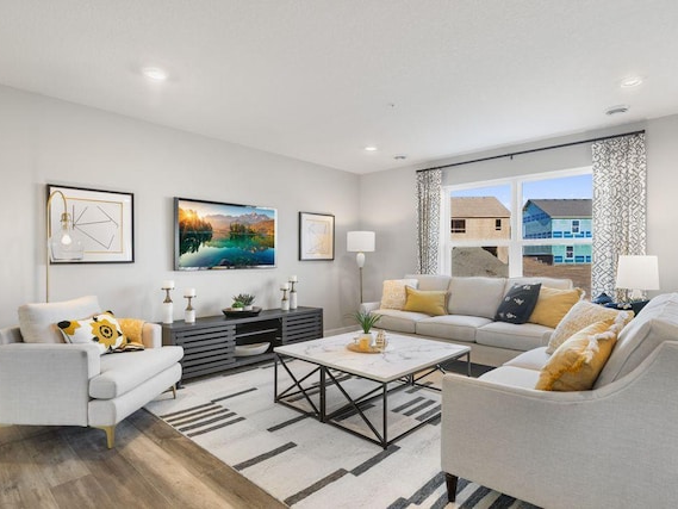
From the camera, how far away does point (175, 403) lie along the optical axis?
122 inches

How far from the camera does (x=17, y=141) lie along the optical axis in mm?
3129

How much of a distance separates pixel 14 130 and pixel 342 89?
2612 millimetres

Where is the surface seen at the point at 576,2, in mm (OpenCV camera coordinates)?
(1233, -1307, 2006)

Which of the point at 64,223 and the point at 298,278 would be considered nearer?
the point at 64,223

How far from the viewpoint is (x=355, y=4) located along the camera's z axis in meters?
2.04

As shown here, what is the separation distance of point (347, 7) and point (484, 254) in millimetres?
3794

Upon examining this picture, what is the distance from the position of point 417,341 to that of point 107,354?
239 centimetres

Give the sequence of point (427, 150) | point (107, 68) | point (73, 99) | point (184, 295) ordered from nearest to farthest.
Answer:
1. point (107, 68)
2. point (73, 99)
3. point (184, 295)
4. point (427, 150)

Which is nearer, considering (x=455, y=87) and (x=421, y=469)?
(x=421, y=469)

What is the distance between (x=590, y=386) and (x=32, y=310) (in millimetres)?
3265

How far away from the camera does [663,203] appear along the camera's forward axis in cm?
367

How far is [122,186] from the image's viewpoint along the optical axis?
3680 millimetres

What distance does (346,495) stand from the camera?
1895 millimetres

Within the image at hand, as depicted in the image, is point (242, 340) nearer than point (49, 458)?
No

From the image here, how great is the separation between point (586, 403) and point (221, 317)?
3.49 meters

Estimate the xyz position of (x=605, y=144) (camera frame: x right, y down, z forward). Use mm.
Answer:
(2704, -1110, 3903)

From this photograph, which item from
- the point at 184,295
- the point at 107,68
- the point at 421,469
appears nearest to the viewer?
the point at 421,469

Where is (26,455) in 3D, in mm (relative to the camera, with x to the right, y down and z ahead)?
(-1841, 1189, 2326)

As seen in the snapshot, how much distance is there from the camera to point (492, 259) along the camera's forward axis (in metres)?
5.03

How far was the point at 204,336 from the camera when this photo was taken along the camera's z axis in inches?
148

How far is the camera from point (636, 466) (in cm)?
139

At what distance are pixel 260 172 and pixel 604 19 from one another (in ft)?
12.0
